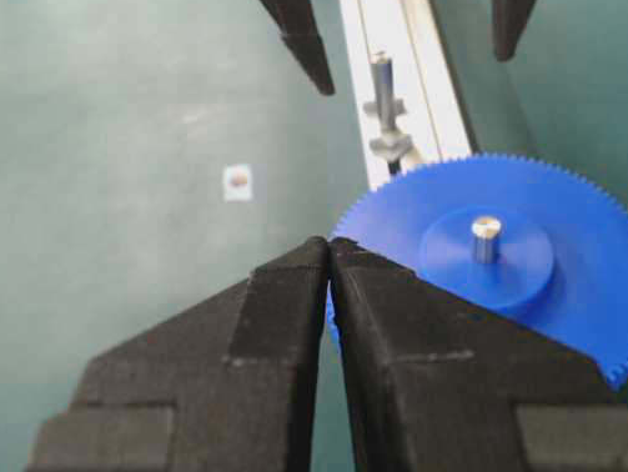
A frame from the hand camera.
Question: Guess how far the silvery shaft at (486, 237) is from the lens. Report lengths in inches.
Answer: 12.9 in

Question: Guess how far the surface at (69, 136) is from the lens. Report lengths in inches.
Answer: 21.9 in

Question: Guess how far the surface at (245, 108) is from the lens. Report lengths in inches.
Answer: 21.7 in

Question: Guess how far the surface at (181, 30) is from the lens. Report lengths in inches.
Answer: 24.4 in

